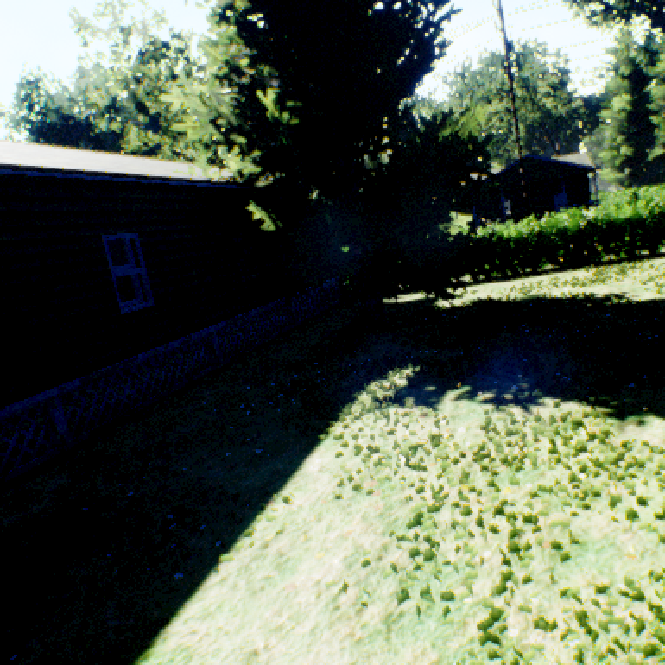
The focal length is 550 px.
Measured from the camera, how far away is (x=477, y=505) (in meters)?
5.32

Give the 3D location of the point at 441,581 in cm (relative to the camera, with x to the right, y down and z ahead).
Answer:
(88, 194, 434)

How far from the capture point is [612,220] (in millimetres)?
20098

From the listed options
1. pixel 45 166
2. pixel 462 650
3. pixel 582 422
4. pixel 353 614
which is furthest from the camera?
pixel 45 166

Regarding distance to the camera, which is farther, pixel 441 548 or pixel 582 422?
pixel 582 422

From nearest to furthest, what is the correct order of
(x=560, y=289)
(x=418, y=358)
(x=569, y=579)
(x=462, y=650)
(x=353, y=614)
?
(x=462, y=650), (x=569, y=579), (x=353, y=614), (x=418, y=358), (x=560, y=289)

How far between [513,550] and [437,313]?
1216 centimetres

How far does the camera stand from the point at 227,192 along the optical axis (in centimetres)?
1467

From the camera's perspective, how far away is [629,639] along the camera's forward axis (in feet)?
10.8

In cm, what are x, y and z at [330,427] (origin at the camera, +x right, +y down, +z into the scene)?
(4, 141, 848)

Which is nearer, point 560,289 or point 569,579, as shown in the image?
point 569,579

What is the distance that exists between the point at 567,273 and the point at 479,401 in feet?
43.8

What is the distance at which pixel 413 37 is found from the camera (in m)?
12.9

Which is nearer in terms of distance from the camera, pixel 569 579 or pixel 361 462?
pixel 569 579

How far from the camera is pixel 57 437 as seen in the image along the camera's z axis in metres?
10.2

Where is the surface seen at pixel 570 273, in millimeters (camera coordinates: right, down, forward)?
(8824, -2160, 19182)

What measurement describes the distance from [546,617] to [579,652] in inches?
13.8

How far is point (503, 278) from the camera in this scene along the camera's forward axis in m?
21.4

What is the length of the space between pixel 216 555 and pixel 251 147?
1007cm

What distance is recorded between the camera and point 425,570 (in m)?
4.55

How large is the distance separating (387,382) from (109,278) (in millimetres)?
5890

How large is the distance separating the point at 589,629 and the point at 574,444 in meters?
2.80

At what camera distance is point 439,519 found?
525cm
